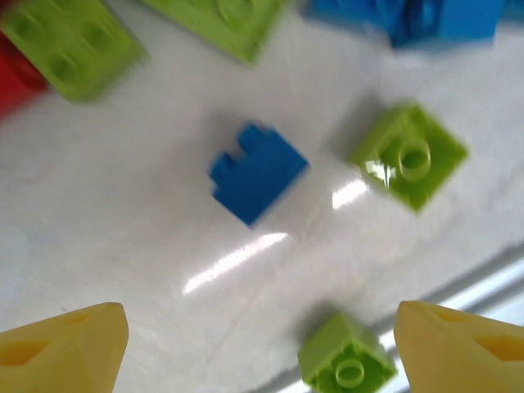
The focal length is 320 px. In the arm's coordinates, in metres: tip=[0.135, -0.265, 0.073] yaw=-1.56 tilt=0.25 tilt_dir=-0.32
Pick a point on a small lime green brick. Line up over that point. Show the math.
Small lime green brick: at (345, 359)
Going straight down, the gripper lands at: (248, 246)
Error right in the picture ~ 0.041 m
Error up in the picture ~ -0.048 m
Picture right, in the arm's axes = (cos(yaw), sin(yaw)) = (cos(-1.56), sin(-1.56)) = (0.011, -1.000)
Picture up, in the arm's axes = (-sin(yaw), cos(yaw)) = (1.000, 0.011)
Move = error right * picture right + error up * picture up = 0.041 * (0.011, -1.000) + (-0.048) * (1.000, 0.011) = (-0.048, -0.042) m
New position = tip + move = (0.135, -0.265) + (-0.048, -0.042) = (0.087, -0.307) m
Length of the move = sqrt((-0.048)**2 + (-0.042)**2) = 0.064 m
Lined up to begin with (within 0.02 m)? 0.064 >= 0.02, so no
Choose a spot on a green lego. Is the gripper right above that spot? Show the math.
Green lego: at (408, 153)
Going straight down, the gripper lands at: (248, 246)
Error right in the picture ~ 0.060 m
Error up in the picture ~ 0.043 m
Picture right, in the arm's axes = (cos(yaw), sin(yaw)) = (cos(-1.56), sin(-1.56)) = (0.011, -1.000)
Picture up, in the arm's axes = (-sin(yaw), cos(yaw)) = (1.000, 0.011)
Move = error right * picture right + error up * picture up = 0.060 * (0.011, -1.000) + 0.043 * (1.000, 0.011) = (0.044, -0.060) m
New position = tip + move = (0.135, -0.265) + (0.044, -0.060) = (0.179, -0.325) m
Length of the move = sqrt(0.044**2 + (-0.060)**2) = 0.074 m
Lined up (within 0.02 m)? 0.074 >= 0.02, so no
